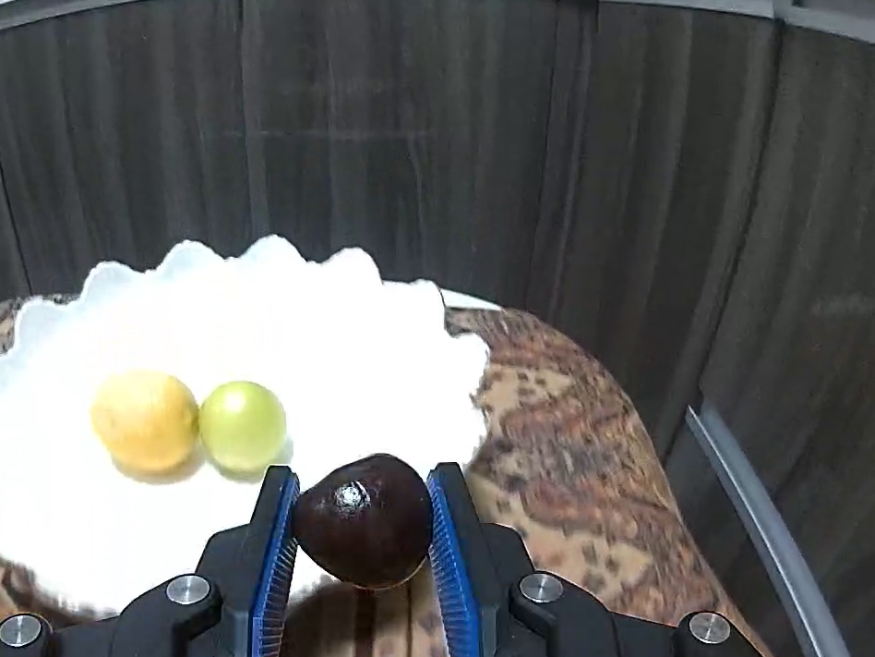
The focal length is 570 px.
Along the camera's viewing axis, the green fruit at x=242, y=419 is 0.275 meters out.
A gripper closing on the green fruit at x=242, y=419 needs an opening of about 0.044 meters.
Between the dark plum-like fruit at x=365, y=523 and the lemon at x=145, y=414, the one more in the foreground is the dark plum-like fruit.
